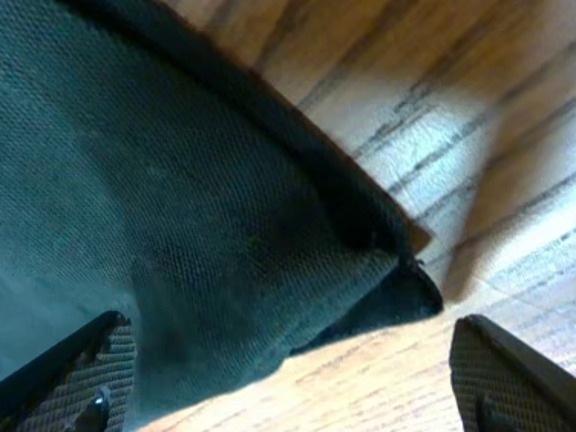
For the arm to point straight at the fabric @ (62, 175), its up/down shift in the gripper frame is 0.03 m up.
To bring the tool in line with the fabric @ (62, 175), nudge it left.
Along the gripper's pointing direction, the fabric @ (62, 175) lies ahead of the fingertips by 0.01 m.
